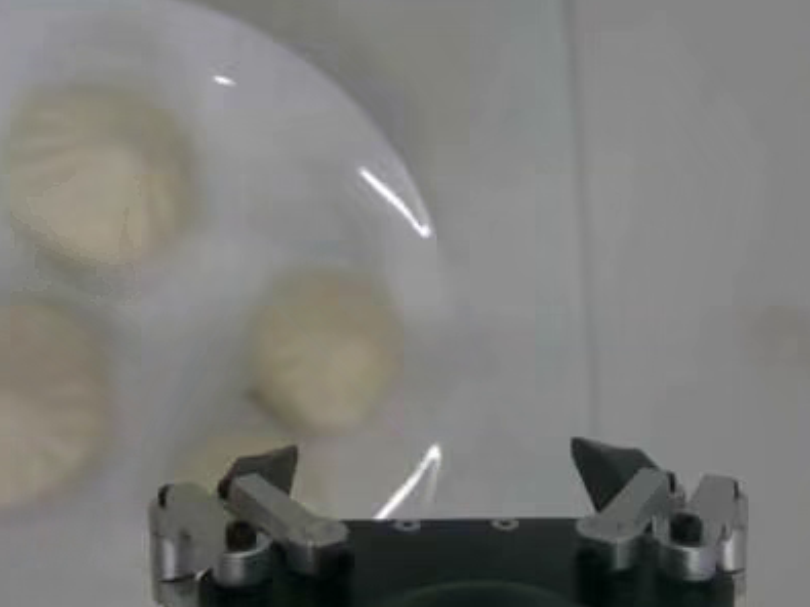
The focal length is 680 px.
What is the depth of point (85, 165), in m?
0.299
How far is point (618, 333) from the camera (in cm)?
48.2
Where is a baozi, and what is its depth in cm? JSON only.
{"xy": [327, 349], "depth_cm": 36.2}
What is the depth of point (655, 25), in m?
0.461
